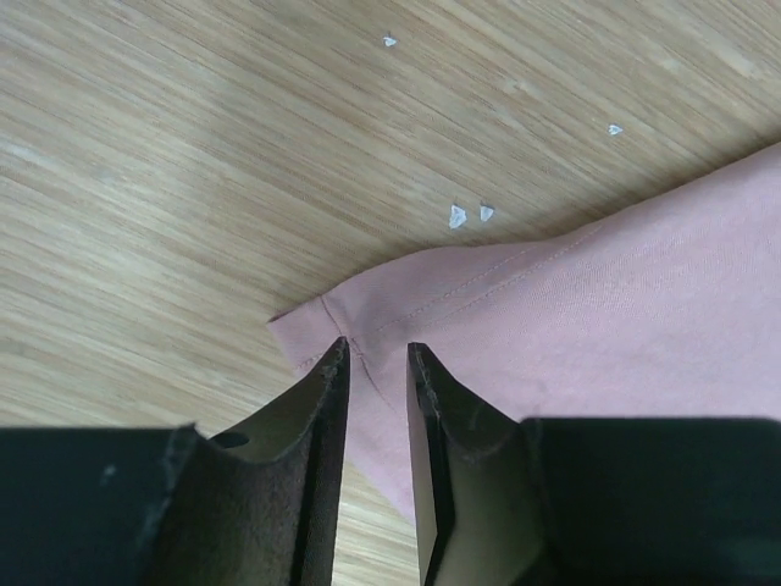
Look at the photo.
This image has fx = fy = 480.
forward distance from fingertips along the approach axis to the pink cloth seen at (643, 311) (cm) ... 2.9
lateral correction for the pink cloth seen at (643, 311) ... right
